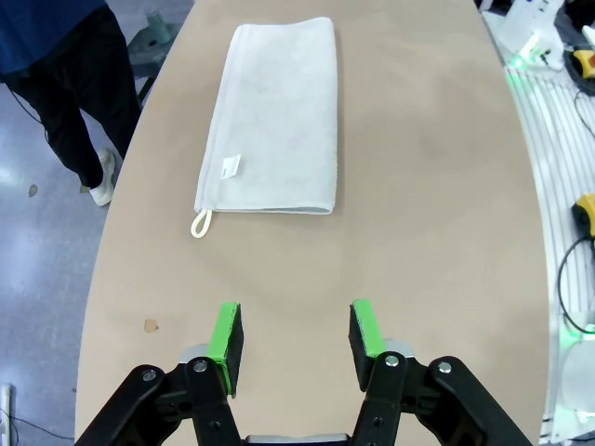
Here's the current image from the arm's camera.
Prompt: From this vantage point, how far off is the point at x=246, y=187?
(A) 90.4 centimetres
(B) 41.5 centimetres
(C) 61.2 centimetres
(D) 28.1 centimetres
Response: (B) 41.5 centimetres

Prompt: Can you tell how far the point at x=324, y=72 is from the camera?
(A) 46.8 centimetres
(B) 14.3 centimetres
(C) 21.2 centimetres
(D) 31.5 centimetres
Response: (A) 46.8 centimetres

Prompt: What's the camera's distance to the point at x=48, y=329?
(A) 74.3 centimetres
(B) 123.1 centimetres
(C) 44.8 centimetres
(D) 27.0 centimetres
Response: (B) 123.1 centimetres

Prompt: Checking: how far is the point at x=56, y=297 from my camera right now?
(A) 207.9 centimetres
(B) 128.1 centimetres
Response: (B) 128.1 centimetres

